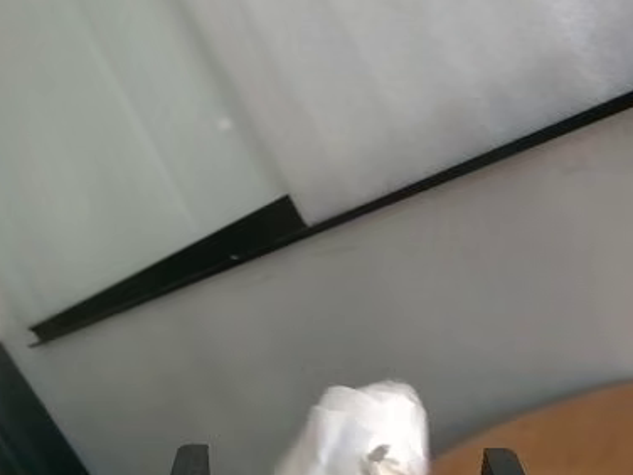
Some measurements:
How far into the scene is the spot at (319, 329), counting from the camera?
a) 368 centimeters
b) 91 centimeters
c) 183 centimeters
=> b
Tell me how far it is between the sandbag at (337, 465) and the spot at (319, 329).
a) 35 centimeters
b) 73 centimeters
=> b
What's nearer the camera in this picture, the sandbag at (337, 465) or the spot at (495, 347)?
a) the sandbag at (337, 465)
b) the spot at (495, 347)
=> a
